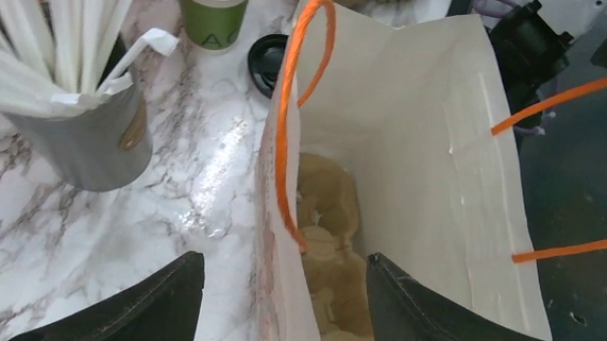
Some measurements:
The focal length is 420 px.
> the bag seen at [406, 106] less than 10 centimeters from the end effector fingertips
no
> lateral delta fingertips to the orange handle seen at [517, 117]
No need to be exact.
right: 12 centimeters
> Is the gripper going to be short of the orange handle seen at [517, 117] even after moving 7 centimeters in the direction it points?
yes
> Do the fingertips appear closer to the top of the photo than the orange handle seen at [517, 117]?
no
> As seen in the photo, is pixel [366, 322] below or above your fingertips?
below
